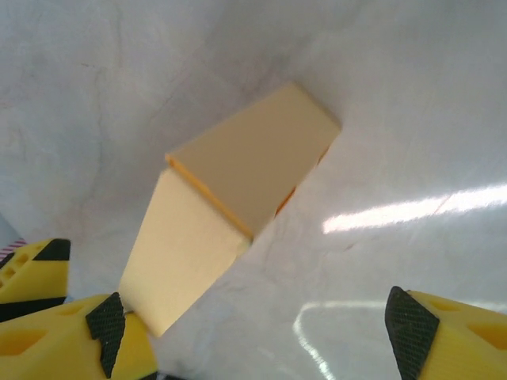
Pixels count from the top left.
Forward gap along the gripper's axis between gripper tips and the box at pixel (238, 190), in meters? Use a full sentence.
The forward distance from the fingertips along the gripper's axis to the box at pixel (238, 190) is 0.033 m.

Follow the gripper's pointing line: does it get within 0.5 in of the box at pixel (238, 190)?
No.

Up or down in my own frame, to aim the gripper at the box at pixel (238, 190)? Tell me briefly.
Move up.

